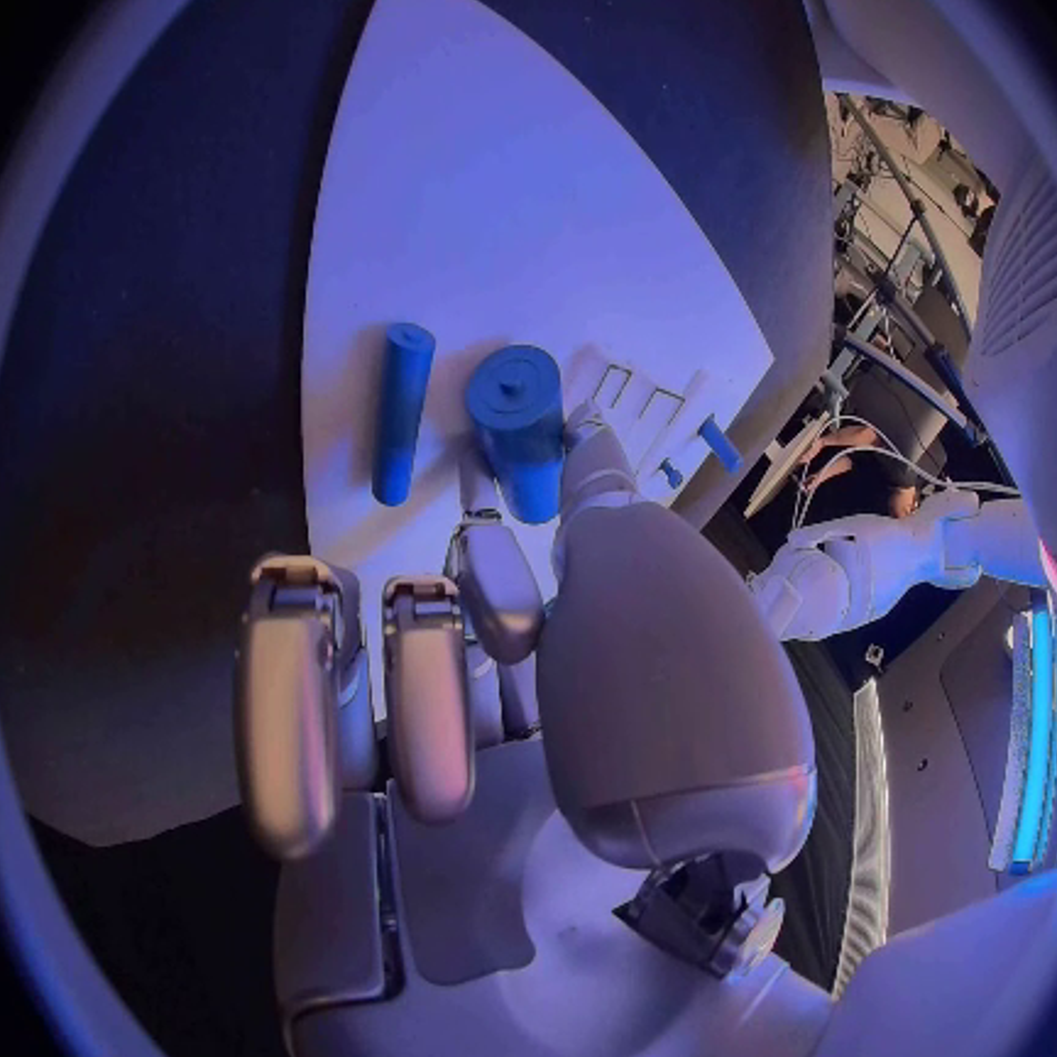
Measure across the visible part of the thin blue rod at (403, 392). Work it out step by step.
Real size: about 5.0 cm
Endpoints: (389, 505), (412, 323)
Size in pixels = sqrt((412 - 389)^2 + (505 - 323)^2) = 183 px
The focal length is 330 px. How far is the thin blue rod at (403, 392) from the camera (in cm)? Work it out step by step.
Distance from the camera = focal length * real size / size in pixels = 330 * 5.0 / 183 = 9.0 cm
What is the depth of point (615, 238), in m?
0.105
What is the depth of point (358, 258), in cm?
6.4
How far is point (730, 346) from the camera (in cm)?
21.6
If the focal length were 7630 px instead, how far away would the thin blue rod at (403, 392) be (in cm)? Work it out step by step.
Distance from the camera = focal length * real size / size in pixels = 7630 * 5.0 / 183 = 208.5 cm
